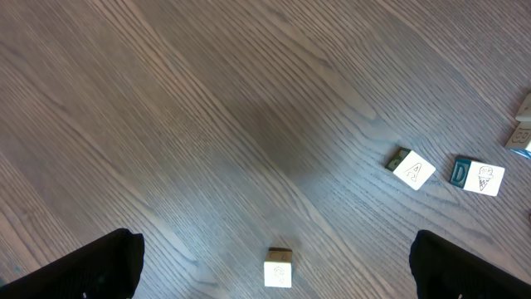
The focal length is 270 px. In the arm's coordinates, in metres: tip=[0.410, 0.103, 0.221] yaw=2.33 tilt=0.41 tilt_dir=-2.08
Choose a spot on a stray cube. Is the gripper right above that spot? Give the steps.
Stray cube: at (410, 167)
Where the gripper would land: (290, 166)
Error right in the image ≈ 0.122 m
Error up in the image ≈ 0.007 m
Image right, in the arm's axes = (cos(yaw), sin(yaw)) = (cos(2.33), sin(2.33)) = (-0.688, 0.725)
Image up, in the arm's axes = (-sin(yaw), cos(yaw)) = (-0.725, -0.688)
Move = error right × image right + error up × image up = 0.122 × (-0.688, 0.725) + 0.007 × (-0.725, -0.688) = (-0.089, 0.084) m
New position = tip + move = (0.410, 0.103) + (-0.089, 0.084) = (0.321, 0.187) m
Length of the move = √((-0.089)² + 0.084²) = 0.122 m
Lined up (within 0.02 m)? 0.122 ≥ 0.02, so no
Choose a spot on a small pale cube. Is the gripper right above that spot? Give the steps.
Small pale cube: at (277, 264)
Where the gripper would land: (290, 166)
Error right in the image ≈ -0.011 m
Error up in the image ≈ -0.108 m
Image right, in the arm's axes = (cos(yaw), sin(yaw)) = (cos(2.33), sin(2.33)) = (-0.688, 0.725)
Image up, in the arm's axes = (-sin(yaw), cos(yaw)) = (-0.725, -0.688)
Move = error right × image right + error up × image up = -0.011 × (-0.688, 0.725) + (-0.108) × (-0.725, -0.688) = (0.086, 0.066) m
New position = tip + move = (0.410, 0.103) + (0.086, 0.066) = (0.496, 0.169) m
Length of the move = √(0.086² + 0.066²) = 0.108 m
Lined up (within 0.02 m)? 0.108 ≥ 0.02, so no
